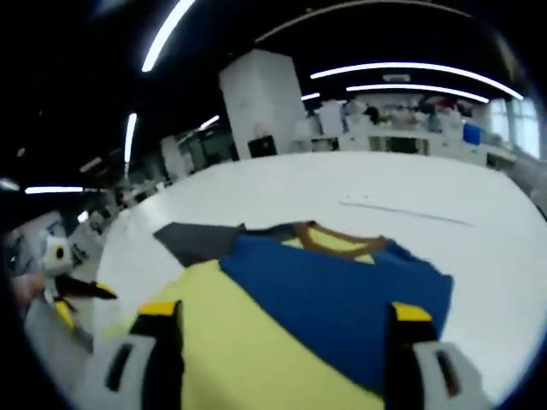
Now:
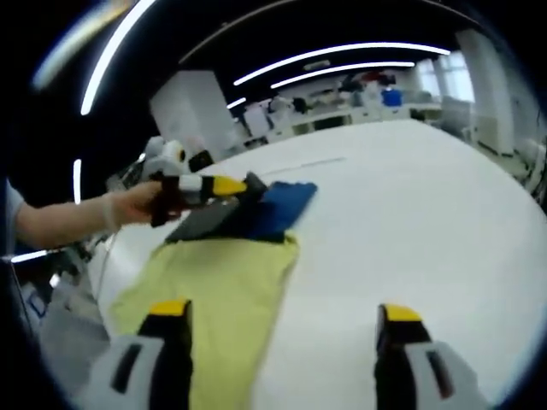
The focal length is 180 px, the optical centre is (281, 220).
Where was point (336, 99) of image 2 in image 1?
[410, 118]
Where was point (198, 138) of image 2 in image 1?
[266, 123]
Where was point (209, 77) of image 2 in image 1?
[287, 63]
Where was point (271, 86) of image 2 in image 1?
[347, 88]
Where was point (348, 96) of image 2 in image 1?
[423, 119]
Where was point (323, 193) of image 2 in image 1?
[458, 298]
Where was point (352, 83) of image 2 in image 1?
[427, 105]
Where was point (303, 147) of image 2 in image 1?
[402, 175]
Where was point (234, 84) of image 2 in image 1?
[310, 76]
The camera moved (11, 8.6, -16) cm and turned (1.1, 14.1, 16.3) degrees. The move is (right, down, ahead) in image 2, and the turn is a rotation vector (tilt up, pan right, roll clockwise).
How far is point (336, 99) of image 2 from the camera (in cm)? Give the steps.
Match in image 1: (410, 118)
Lens distortion: too large to triangulate
Estimated depth ≈ 470.8 cm
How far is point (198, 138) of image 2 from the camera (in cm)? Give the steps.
Match in image 1: (266, 123)
Lens distortion: too large to triangulate
Estimated depth ≈ 243.2 cm
